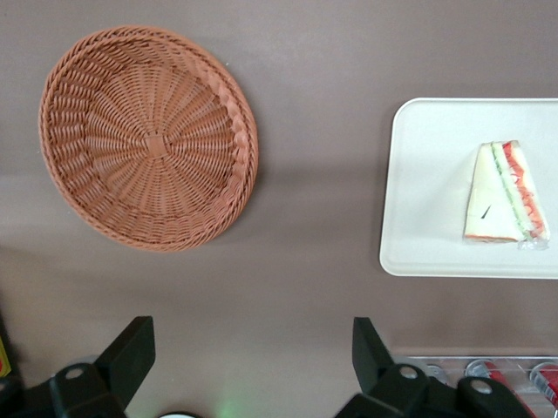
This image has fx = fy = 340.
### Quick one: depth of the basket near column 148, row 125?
18.8 inches

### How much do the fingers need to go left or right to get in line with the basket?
6.8 inches left

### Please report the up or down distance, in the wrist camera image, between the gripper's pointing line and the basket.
4.8 inches up

